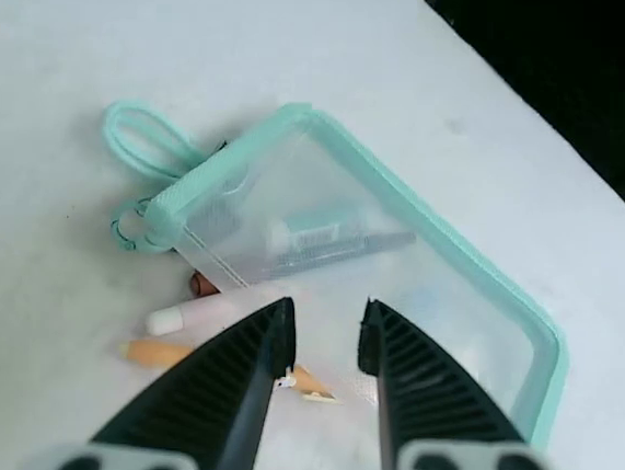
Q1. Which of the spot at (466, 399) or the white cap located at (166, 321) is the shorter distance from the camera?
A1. Looks like the spot at (466, 399).

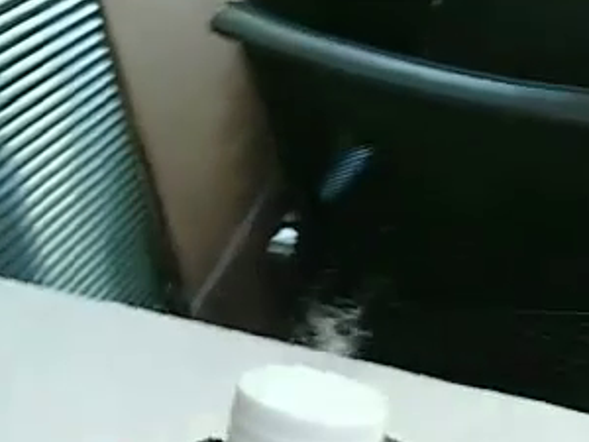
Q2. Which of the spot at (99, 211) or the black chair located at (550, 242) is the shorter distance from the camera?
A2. Looks like the black chair located at (550, 242).

